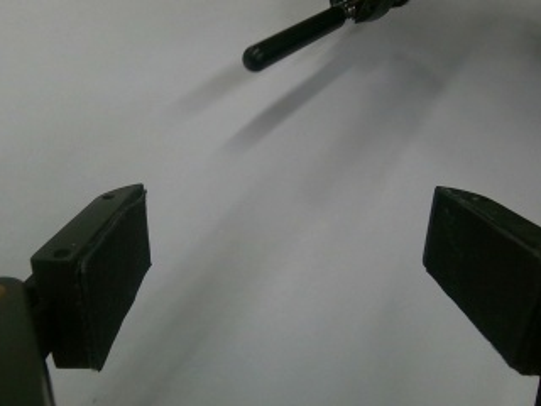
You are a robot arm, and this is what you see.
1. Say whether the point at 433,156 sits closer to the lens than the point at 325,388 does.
nope
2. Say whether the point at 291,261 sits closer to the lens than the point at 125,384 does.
nope
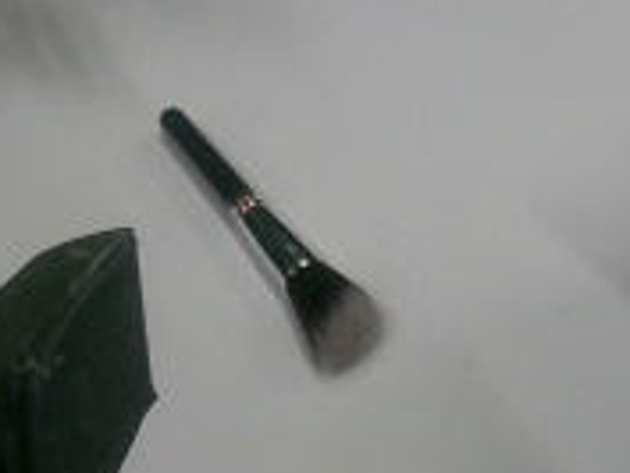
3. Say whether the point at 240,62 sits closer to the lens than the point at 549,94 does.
nope
